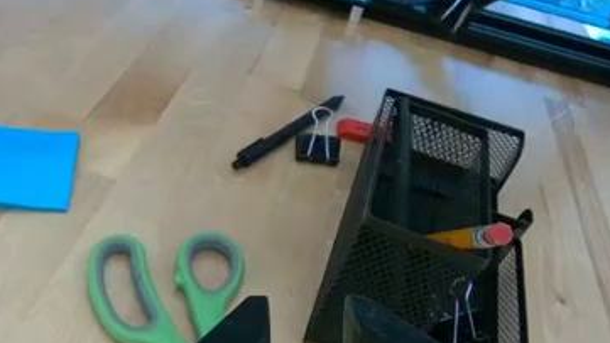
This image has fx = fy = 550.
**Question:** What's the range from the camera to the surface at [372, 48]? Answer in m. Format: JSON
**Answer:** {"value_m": 0.592}

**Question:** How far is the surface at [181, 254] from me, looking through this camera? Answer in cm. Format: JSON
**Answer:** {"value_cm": 30.5}

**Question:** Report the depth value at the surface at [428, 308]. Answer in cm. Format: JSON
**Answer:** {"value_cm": 25.3}

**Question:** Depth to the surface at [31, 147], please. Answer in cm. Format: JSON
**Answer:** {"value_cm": 34.1}

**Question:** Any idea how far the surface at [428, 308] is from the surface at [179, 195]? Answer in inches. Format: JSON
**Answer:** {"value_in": 7.0}

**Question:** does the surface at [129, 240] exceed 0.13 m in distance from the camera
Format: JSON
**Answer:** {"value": true}

